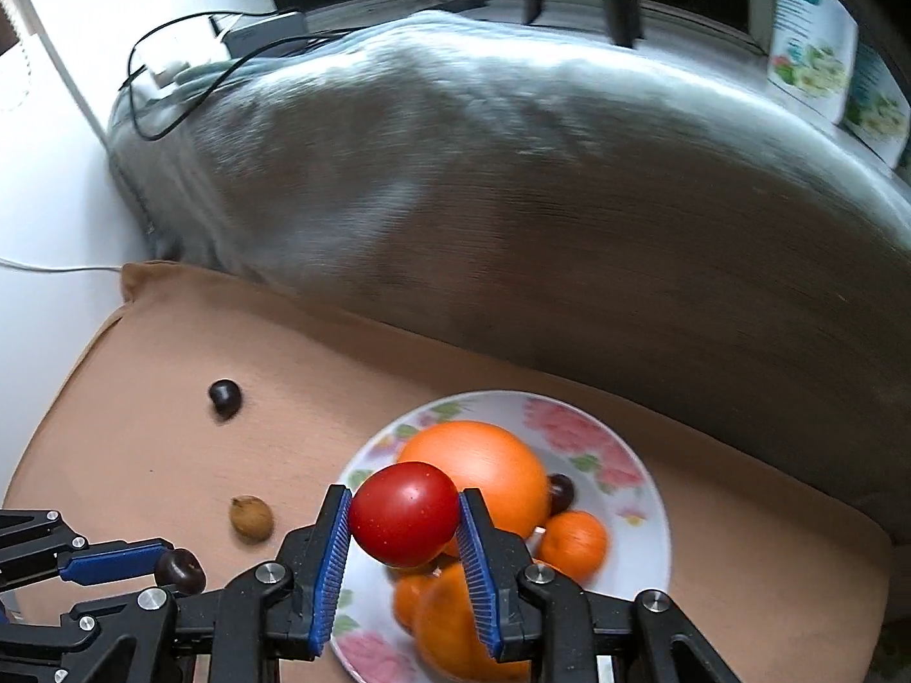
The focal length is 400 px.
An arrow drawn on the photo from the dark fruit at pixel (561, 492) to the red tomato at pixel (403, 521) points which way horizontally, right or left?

left

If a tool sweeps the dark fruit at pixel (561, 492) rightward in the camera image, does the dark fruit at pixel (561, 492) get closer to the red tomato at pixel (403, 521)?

no

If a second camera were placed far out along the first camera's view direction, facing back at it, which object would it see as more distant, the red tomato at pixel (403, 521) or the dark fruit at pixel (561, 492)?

the red tomato

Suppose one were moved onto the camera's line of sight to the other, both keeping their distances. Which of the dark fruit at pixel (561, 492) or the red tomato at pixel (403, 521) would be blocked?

the dark fruit

